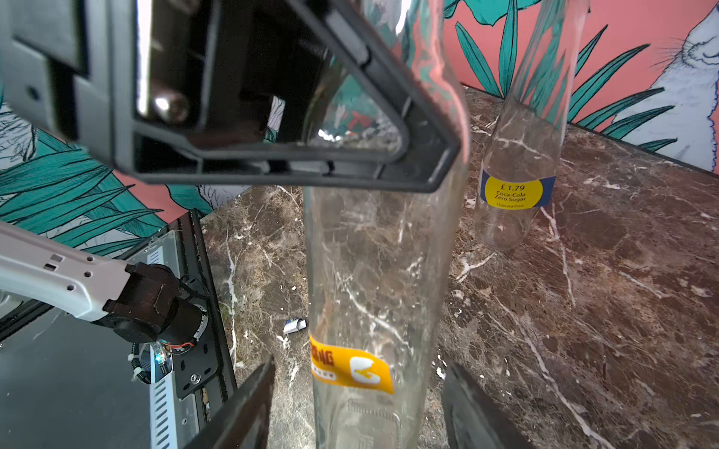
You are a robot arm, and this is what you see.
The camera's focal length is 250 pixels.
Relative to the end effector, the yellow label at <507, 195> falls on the right.
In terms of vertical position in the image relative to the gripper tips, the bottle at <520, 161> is further up.
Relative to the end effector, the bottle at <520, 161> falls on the right.
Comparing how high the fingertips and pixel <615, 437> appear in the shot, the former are higher.
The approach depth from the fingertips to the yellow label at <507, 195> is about 8 inches.
